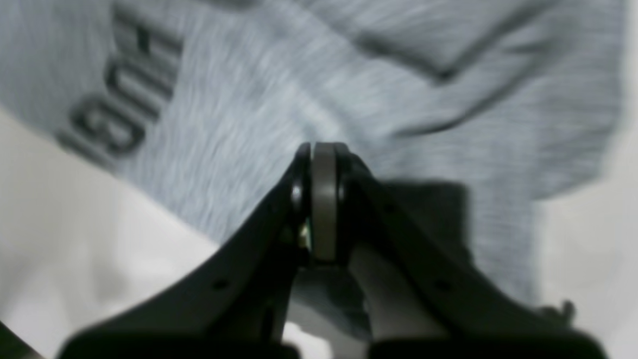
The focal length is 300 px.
Operator: What's the depth of the point at (322,183) in this frame?
Robot: 3.7 in
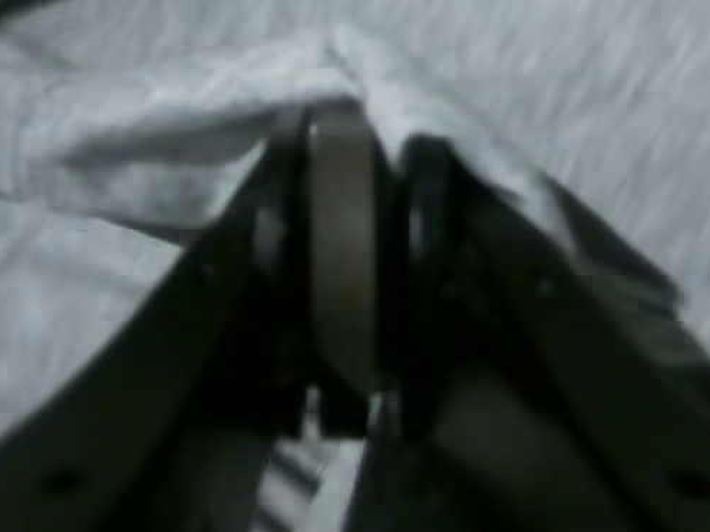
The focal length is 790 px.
Operator: What's the depth of the point at (118,406) in this frame?
Robot: 2.7 in
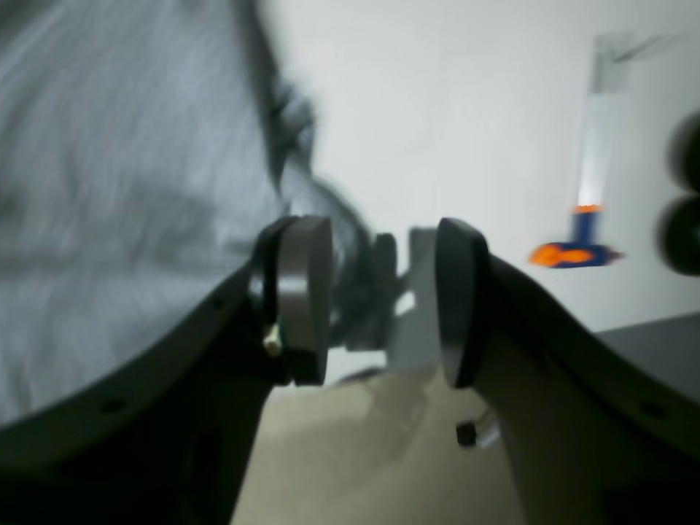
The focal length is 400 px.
Operator: What's the depth of the point at (651,206) in this frame?
Robot: 13.8 in
